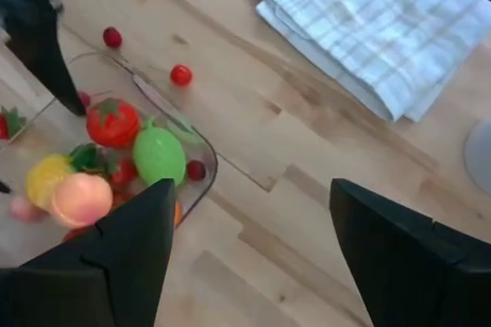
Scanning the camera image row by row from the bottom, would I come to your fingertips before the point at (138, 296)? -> No.
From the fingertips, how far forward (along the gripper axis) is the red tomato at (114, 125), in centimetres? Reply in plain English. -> The axial distance from the jaws to the red tomato at (114, 125) is 23.2 centimetres.
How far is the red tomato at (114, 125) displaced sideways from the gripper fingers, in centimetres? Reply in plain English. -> Lining my fingers up with the red tomato at (114, 125) takes a sideways move of 12.6 centimetres left.
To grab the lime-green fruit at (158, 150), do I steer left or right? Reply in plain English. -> The lateral correction needed for the lime-green fruit at (158, 150) is to the left.
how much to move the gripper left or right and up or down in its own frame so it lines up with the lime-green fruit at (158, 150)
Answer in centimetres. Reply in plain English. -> The alignment correction needed for the lime-green fruit at (158, 150) in the gripper's frame is 8.1 centimetres left and 8.1 centimetres down.
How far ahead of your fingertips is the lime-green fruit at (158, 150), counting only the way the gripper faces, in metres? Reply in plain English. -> Moving straight along its axis, the tool tip reaches the level of the lime-green fruit at (158, 150) after 0.224 metres.
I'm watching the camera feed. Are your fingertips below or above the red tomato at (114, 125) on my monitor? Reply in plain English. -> The fingertips appear below the red tomato at (114, 125) in the image.
